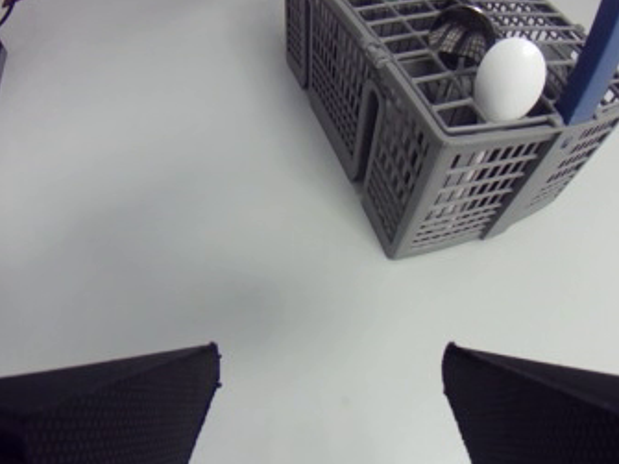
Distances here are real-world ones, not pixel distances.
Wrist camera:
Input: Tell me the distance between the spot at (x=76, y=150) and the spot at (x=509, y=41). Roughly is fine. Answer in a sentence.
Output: As the crow flies, the spot at (x=76, y=150) to the spot at (x=509, y=41) is 313 mm.
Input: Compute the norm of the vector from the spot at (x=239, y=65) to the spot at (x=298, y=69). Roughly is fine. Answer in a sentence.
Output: The straight-line distance between the spot at (x=239, y=65) and the spot at (x=298, y=69) is 59 mm.
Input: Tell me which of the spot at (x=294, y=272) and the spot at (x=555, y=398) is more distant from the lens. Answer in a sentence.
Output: In this photo, of the spot at (x=294, y=272) and the spot at (x=555, y=398), the more distant one is the spot at (x=294, y=272).
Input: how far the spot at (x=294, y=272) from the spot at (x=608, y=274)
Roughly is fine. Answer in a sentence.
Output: The estimated distance from the spot at (x=608, y=274) to the spot at (x=294, y=272) is 229 mm.
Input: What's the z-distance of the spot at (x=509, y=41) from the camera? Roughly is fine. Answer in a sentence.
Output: The spot at (x=509, y=41) lies at roughly 142 mm from the camera.
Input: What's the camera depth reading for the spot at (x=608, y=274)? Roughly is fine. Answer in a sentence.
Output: The spot at (x=608, y=274) lies at roughly 252 mm from the camera.
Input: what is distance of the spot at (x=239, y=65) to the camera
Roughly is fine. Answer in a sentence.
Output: The camera's distance to the spot at (x=239, y=65) comes out to 346 mm.
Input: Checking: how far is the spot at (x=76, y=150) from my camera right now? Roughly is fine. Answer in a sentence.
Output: The camera sees the spot at (x=76, y=150) at a depth of 302 mm.
